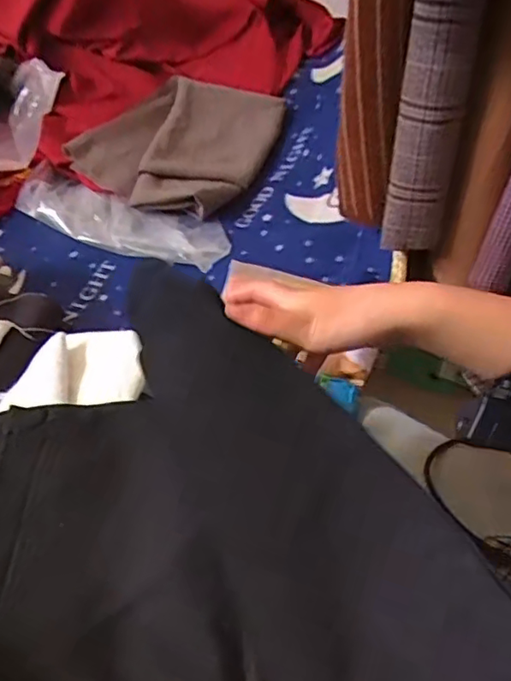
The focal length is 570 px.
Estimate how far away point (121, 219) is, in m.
0.77
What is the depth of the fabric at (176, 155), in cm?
85.1
